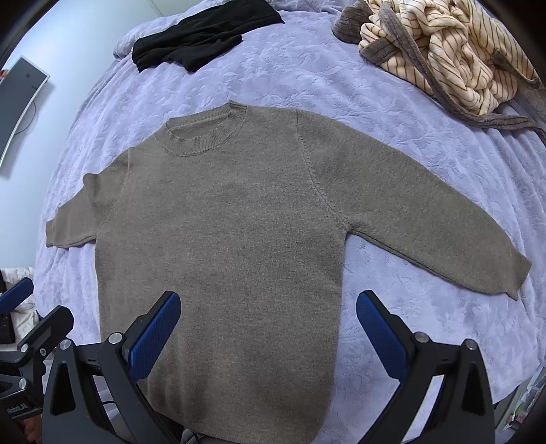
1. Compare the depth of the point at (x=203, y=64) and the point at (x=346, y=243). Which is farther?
point at (x=203, y=64)
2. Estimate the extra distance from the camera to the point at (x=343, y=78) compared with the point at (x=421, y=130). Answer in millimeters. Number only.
48
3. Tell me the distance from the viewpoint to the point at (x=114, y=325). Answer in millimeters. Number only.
266
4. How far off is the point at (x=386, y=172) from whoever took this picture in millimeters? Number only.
238
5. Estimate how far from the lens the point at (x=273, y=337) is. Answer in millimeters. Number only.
223
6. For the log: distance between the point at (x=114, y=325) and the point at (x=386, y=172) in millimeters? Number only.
492
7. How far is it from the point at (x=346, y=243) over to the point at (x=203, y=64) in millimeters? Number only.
509
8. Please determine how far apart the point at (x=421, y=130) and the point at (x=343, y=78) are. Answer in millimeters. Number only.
163
